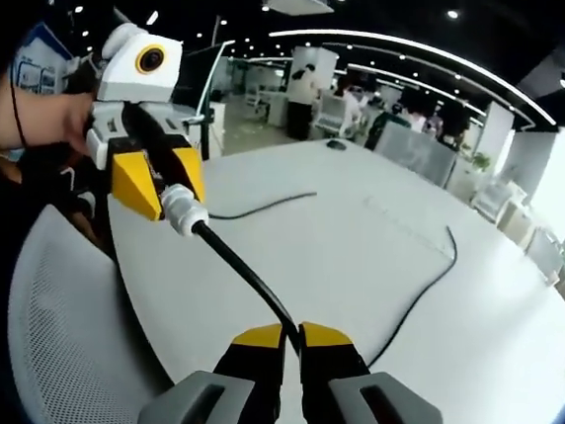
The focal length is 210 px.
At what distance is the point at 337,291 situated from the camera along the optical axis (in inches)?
11.92

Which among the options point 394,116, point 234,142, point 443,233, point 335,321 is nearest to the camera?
point 335,321

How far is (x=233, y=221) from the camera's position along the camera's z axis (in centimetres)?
40.9

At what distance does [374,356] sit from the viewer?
0.21m

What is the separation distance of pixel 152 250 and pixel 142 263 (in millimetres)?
33

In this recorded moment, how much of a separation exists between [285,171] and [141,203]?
1.848 ft

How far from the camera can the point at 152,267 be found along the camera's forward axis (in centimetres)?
28.5

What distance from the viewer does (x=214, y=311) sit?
24.8cm

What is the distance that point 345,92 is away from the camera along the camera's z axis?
252.4 centimetres

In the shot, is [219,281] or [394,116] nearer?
[219,281]

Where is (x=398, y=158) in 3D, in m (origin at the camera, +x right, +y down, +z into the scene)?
(0.626, -0.297, 0.983)

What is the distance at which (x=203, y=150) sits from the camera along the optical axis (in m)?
0.77

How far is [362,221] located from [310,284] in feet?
0.78

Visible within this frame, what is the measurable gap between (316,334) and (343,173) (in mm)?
676

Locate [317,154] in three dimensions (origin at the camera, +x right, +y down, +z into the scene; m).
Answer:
(0.143, -0.235, 0.826)

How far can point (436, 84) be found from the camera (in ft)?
9.53

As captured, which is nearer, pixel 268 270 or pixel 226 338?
pixel 226 338

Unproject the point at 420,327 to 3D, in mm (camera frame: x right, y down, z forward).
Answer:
(225, 185, 246)

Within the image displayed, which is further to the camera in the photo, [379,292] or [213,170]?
[213,170]

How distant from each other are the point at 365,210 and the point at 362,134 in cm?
366.6

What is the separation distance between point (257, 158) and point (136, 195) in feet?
2.08

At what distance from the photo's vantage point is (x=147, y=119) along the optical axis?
12.5cm

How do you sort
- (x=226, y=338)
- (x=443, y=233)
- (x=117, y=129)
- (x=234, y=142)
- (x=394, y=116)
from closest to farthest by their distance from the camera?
(x=117, y=129) → (x=226, y=338) → (x=443, y=233) → (x=394, y=116) → (x=234, y=142)
